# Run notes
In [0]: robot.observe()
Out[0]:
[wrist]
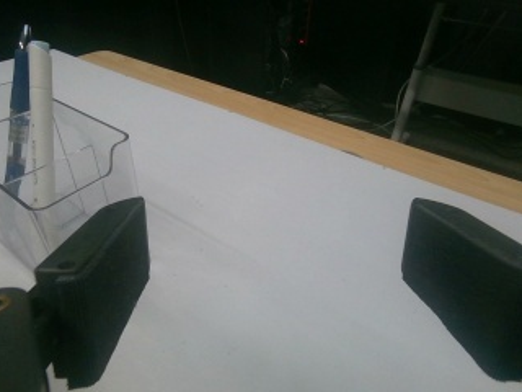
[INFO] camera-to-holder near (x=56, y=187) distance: 205 mm
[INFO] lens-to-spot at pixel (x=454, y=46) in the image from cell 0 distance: 1729 mm
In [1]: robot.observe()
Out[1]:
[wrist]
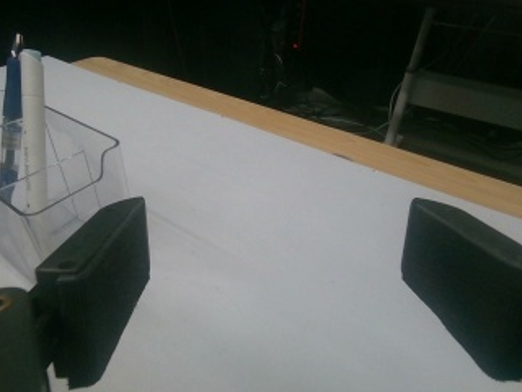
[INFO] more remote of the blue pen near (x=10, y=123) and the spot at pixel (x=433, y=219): the blue pen near (x=10, y=123)
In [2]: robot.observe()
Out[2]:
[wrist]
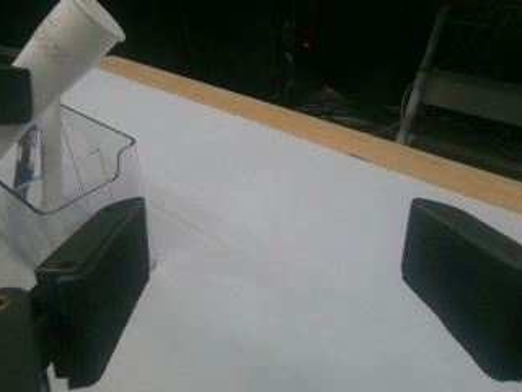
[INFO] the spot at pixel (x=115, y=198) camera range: 190 mm
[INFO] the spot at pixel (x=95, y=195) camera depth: 178 mm
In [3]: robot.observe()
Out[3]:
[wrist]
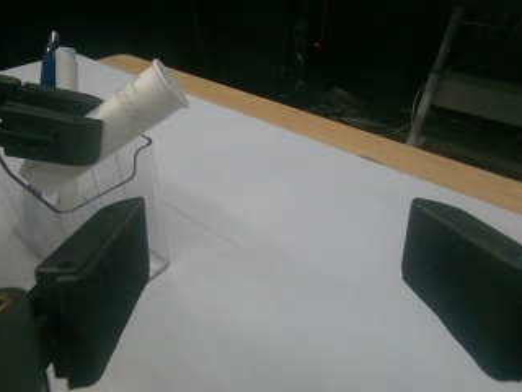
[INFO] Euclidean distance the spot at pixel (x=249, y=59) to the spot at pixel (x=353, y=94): 723 mm
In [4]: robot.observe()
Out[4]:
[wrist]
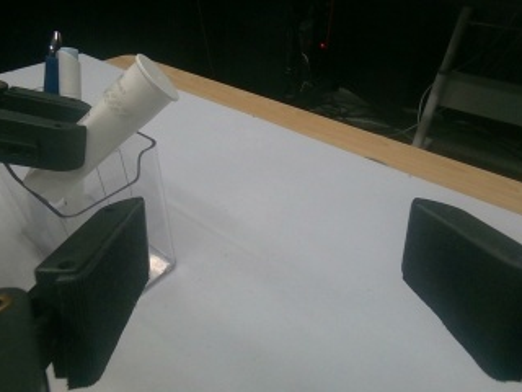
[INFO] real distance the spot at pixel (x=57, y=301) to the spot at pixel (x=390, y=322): 221 mm
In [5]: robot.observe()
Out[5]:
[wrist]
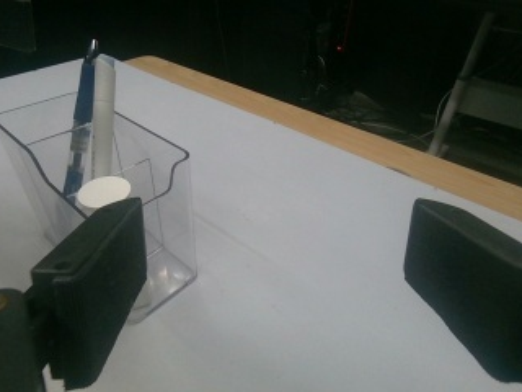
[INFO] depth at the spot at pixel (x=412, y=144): 1852 mm
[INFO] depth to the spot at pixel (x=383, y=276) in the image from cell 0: 256 mm
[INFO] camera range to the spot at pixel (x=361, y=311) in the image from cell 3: 235 mm
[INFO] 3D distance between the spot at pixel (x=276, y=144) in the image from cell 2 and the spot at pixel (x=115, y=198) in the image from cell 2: 239 mm
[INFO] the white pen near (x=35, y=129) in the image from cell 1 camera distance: 213 mm
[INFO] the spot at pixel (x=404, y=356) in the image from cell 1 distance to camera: 213 mm
